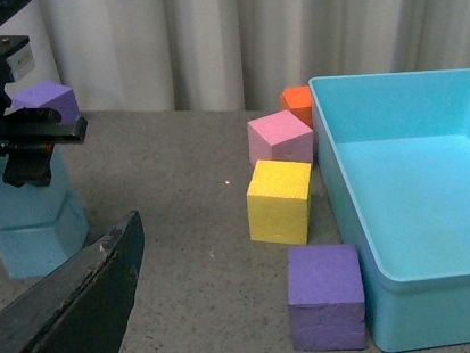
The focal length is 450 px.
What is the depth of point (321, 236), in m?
0.48
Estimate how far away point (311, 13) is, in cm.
66.8
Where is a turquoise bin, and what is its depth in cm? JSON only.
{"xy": [435, 158], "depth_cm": 59.2}
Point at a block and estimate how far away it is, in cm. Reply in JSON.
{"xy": [326, 301], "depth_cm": 33.9}
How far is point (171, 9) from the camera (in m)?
0.67
